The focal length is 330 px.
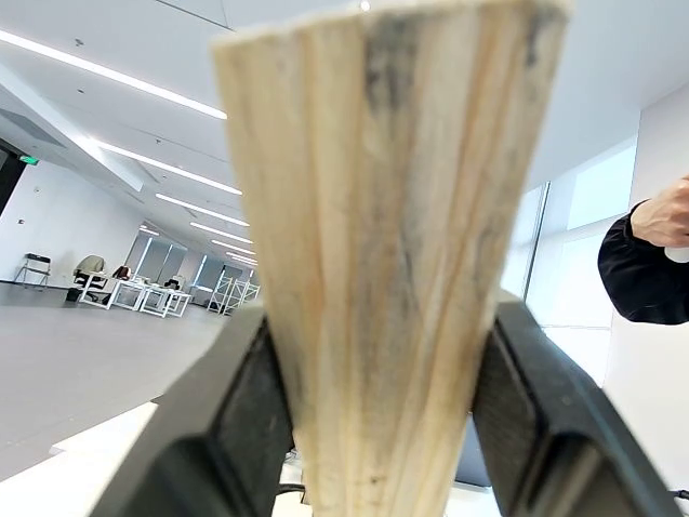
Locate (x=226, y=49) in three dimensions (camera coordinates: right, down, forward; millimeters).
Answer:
(-17, -30, 50)

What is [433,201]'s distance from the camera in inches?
2.09

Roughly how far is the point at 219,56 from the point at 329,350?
5.3 centimetres

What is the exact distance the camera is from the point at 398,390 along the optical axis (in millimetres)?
69

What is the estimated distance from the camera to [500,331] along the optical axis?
6.4 centimetres

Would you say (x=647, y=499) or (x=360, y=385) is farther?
(x=360, y=385)

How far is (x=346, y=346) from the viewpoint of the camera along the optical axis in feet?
0.212

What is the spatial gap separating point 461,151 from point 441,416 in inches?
2.28

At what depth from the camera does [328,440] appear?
0.255 feet

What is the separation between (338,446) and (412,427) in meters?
0.019

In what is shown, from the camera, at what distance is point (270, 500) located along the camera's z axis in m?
0.066

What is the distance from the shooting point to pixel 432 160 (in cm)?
5.0

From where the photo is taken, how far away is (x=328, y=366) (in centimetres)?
6.7

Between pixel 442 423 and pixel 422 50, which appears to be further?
pixel 442 423

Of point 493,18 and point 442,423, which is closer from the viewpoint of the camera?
point 493,18

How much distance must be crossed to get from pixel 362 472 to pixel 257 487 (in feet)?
0.100

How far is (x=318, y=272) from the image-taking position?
0.060 m

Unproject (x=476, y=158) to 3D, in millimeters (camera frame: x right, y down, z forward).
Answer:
(20, -15, 50)

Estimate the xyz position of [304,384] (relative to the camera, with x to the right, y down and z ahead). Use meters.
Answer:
(-0.009, 0.028, 0.072)
